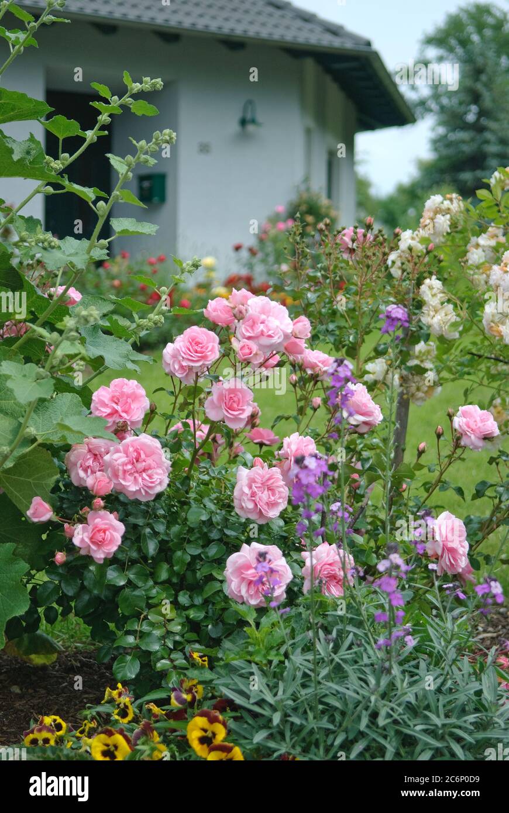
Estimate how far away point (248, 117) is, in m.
10.375
